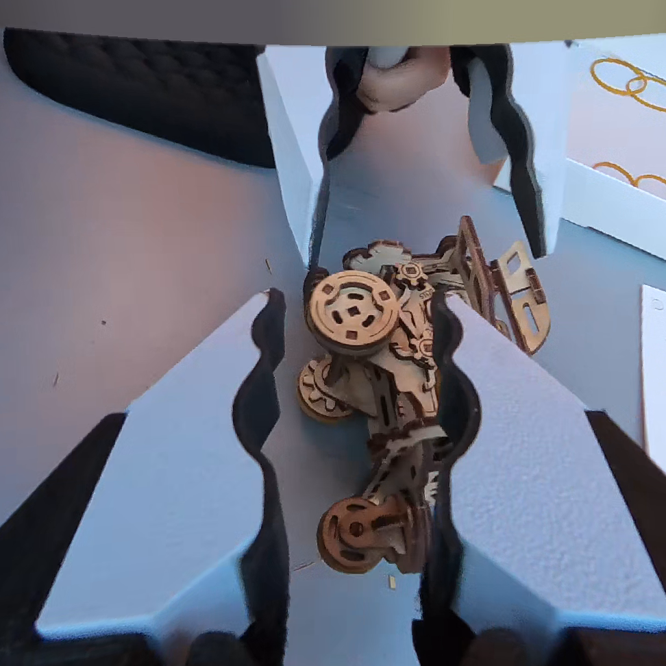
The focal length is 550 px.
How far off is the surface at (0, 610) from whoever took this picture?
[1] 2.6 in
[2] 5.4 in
[1] 2.6 in
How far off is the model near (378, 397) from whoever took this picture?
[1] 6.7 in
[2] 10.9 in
[1] 6.7 in
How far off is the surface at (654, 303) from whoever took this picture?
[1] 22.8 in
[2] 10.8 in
[2] 10.8 in
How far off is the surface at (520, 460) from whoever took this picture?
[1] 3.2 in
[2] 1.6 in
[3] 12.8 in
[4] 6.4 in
[1] 3.2 in
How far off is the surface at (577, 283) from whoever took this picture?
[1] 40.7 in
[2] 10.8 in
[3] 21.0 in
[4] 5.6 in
[2] 10.8 in
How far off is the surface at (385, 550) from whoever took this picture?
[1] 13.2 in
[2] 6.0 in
[2] 6.0 in
